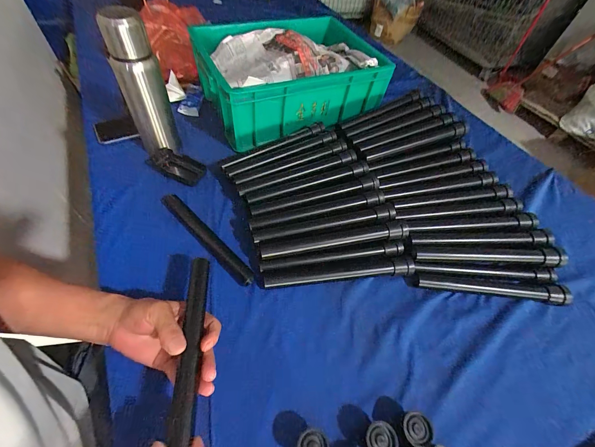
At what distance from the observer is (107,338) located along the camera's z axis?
1.105 ft

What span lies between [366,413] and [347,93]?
0.600m

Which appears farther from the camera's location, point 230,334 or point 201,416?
point 230,334

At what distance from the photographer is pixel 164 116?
52.2 cm

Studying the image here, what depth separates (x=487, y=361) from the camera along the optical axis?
391 mm

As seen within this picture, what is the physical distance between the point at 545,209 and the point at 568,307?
22.1 cm

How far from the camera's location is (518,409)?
1.180 ft

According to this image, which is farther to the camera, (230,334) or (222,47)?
(222,47)

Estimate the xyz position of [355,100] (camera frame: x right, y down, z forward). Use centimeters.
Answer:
(13.8, -29.2, 64.4)

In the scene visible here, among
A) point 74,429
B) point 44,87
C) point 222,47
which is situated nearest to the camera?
point 74,429

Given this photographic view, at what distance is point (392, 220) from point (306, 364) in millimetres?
263

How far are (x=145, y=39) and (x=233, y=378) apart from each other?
50.7 centimetres

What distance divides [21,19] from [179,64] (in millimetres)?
685

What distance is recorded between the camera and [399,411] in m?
0.342

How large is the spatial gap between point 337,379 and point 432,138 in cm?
50.1

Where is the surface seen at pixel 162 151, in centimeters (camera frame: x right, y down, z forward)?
(-27.5, -14.7, 55.0)

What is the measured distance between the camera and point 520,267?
45.7cm

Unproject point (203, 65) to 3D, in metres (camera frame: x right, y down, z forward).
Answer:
(-0.183, -0.309, 0.528)

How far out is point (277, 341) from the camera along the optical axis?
1.269 feet

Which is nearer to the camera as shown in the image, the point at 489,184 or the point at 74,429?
the point at 74,429

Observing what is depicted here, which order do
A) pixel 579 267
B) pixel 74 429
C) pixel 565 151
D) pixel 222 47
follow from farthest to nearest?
pixel 565 151, pixel 222 47, pixel 579 267, pixel 74 429

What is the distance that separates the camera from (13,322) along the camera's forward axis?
0.312m

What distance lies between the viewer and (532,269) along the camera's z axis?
17.79 inches
